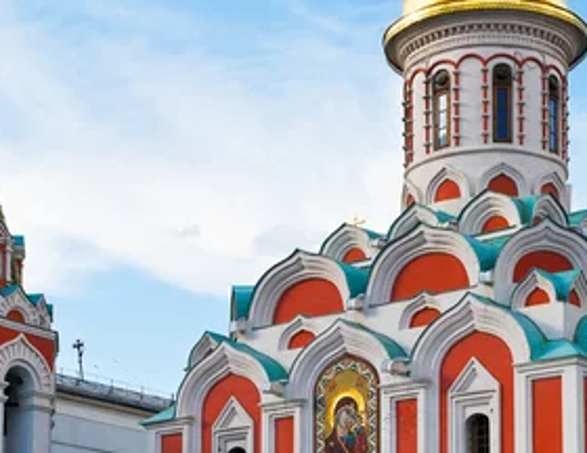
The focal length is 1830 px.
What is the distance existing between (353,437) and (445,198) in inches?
151

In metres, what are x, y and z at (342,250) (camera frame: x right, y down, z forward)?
(0.62, 0.30, 23.06)

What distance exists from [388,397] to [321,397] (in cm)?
117

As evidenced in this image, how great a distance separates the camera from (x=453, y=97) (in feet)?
76.8

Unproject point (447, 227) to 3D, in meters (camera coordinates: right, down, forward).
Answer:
(1.80, 0.01, 21.25)

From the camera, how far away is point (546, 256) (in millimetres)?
21064

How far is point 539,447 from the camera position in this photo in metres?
19.1

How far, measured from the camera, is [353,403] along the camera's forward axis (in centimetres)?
2083

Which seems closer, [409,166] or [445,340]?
[445,340]

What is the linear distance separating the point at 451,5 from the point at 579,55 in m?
2.08

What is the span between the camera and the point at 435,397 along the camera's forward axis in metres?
20.1

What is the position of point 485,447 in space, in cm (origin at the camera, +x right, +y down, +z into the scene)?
(208, 240, 1976)

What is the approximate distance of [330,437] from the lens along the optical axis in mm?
20955

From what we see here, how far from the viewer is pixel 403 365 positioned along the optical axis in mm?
20180

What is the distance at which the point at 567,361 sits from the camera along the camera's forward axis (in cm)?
1897

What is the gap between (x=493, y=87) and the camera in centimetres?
2331

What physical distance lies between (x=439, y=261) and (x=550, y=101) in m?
3.61

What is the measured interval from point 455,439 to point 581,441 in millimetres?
1607

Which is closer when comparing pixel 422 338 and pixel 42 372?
pixel 422 338

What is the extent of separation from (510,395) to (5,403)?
7.37 meters
